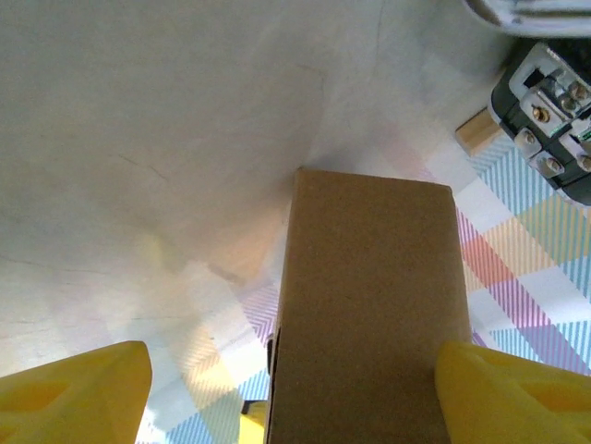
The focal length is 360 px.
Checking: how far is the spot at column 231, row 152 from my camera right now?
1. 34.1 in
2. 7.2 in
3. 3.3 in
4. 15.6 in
3.
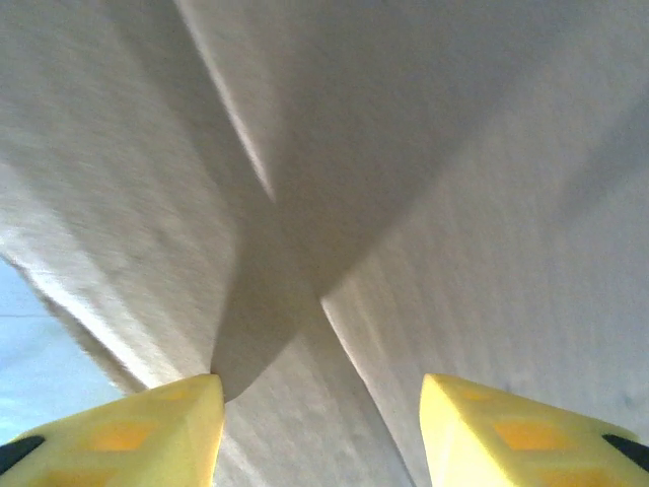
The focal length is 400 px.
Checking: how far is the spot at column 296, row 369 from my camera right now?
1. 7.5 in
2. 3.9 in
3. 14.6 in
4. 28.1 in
2.
